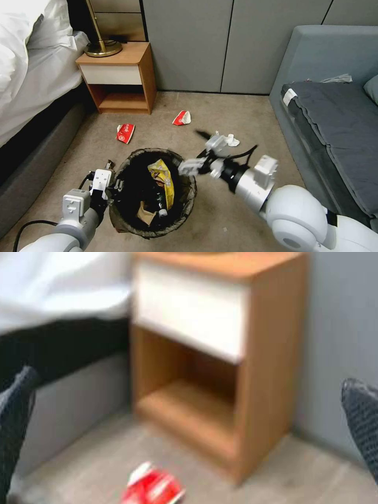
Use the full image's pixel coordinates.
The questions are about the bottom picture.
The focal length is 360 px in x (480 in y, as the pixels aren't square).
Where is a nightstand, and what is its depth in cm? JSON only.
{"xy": [221, 344], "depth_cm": 89.3}
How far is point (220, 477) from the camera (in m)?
1.027
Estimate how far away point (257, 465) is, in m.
1.059
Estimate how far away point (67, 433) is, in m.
1.121
